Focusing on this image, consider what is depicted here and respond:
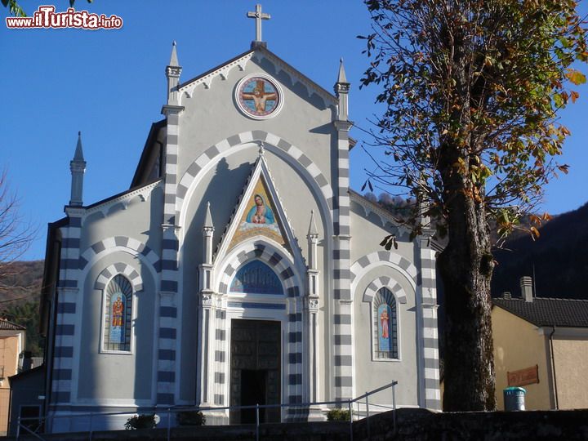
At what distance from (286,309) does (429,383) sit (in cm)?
539

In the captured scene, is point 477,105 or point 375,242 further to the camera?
point 375,242

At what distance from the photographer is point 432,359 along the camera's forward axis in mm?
30906

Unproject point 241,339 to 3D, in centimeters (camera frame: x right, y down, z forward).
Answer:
(-174, 393, 3028)

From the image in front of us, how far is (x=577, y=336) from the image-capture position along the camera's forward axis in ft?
132

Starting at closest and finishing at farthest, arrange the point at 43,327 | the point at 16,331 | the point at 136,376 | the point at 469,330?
the point at 469,330 → the point at 136,376 → the point at 43,327 → the point at 16,331

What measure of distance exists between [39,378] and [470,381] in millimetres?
22639

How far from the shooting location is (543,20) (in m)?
18.8

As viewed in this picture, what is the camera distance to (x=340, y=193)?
3178 cm

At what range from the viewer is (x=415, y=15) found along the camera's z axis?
65.3 feet

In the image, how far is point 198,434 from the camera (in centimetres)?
2217

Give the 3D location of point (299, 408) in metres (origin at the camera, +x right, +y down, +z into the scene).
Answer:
(0.17, 5.97, 29.06)

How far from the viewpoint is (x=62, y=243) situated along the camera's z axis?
94.8 ft

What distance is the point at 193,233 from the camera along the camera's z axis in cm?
3019

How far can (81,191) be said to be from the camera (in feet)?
96.9

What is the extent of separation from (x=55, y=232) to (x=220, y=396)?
8307mm

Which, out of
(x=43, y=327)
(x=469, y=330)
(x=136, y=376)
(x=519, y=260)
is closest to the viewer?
(x=469, y=330)

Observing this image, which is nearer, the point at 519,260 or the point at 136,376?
the point at 136,376

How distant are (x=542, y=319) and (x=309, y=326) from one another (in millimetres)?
16035

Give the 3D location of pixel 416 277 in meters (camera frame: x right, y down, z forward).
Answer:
(4.21, 1.96, 31.62)

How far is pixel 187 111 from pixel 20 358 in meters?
37.2

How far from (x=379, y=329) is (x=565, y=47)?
14234mm
